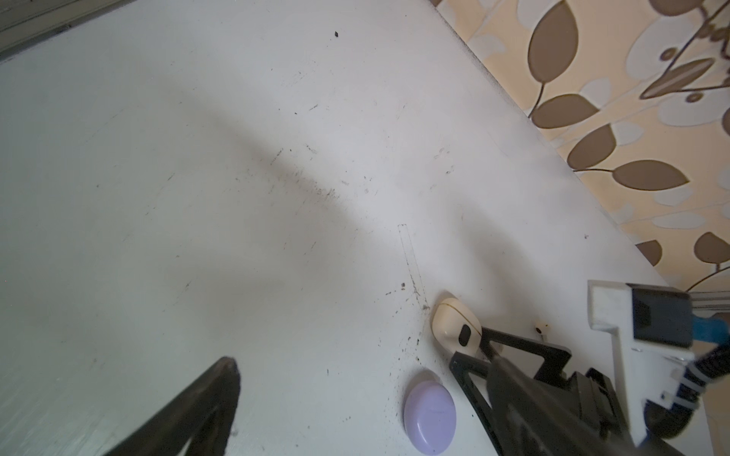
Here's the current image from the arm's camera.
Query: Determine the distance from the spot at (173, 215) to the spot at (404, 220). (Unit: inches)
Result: About 7.9 in apart.
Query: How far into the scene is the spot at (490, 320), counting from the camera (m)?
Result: Somewhere near 0.299 m.
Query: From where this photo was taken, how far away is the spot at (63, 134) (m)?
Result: Close to 0.158 m.
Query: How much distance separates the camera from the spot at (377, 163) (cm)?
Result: That's 27.8 cm.
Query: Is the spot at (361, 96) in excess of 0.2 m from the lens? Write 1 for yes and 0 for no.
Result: 1
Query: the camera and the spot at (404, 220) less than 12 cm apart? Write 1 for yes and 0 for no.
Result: 0
